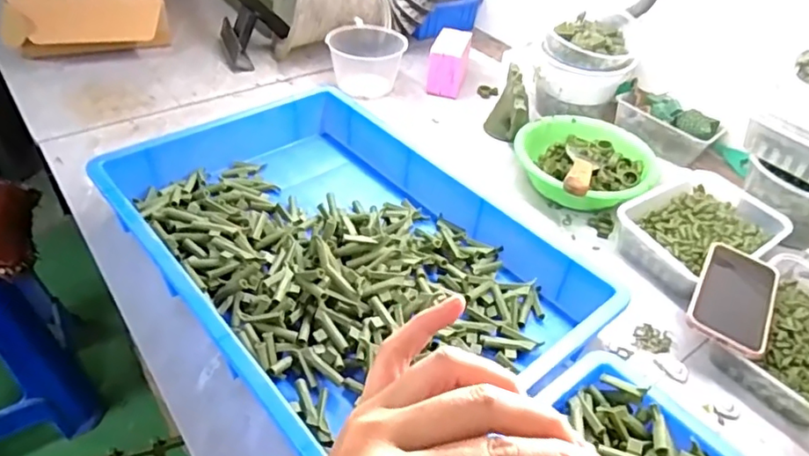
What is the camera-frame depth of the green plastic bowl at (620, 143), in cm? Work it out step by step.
Edge pixels: (512, 147), (660, 177)
True size across the view: about 22.5 cm
Apparent size = sqrt((660 - 512)^2 + (177 - 147)^2) = 151 px
Focal length: about 570 px
Depth = focal length * true size / apparent size = 570 * 22.5 / 151 = 84.9 cm
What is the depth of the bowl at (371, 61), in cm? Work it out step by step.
Edge pixels: (325, 41), (408, 42)
True size across the view: about 15.5 cm
Apparent size = sqrt((408 - 325)^2 + (42 - 41)^2) = 83 px
Depth = focal length * true size / apparent size = 570 * 15.5 / 83 = 106.4 cm
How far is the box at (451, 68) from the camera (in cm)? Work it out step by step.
Edge pixels: (454, 29), (441, 97)
True size across the view: about 12.7 cm
Apparent size = sqrt((454 - 441)^2 + (97 - 29)^2) = 69 px
Depth = focal length * true size / apparent size = 570 * 12.7 / 69 = 104.9 cm
